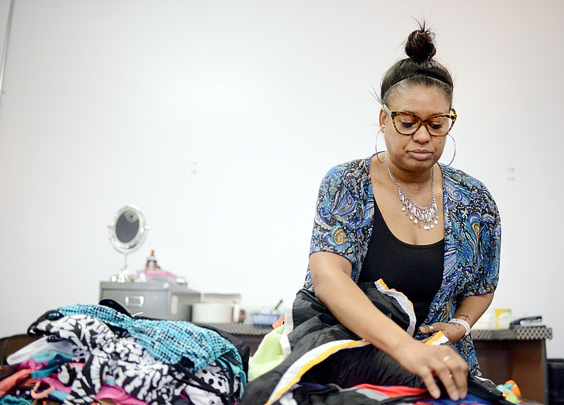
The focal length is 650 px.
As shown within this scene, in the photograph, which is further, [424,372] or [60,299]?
[60,299]

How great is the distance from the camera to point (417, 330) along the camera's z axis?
4.58 ft

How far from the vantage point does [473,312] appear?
1498 millimetres

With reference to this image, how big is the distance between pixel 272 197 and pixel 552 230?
1650mm

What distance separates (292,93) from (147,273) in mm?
1441

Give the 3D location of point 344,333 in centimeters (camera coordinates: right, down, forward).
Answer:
(11, 23, 115)

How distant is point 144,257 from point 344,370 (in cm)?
291

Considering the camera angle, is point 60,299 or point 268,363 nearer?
point 268,363

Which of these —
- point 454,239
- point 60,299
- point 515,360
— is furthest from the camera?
point 60,299

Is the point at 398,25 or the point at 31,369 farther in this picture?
the point at 398,25

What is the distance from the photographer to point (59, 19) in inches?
171

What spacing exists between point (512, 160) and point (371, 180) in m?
2.65

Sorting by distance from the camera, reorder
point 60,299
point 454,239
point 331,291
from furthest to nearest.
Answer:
point 60,299, point 454,239, point 331,291

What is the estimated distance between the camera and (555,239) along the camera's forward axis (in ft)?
12.3

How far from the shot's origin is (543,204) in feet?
12.5

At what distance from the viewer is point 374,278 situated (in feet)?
4.57

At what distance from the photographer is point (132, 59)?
4195 millimetres

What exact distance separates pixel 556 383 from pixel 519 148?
148 centimetres

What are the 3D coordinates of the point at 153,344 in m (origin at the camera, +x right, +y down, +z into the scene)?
(-0.20, 0.23, 1.03)

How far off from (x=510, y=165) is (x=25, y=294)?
3009 millimetres

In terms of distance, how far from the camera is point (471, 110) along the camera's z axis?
12.9 ft

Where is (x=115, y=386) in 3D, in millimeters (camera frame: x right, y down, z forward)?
(-256, 283, 995)

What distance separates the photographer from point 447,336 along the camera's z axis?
138cm
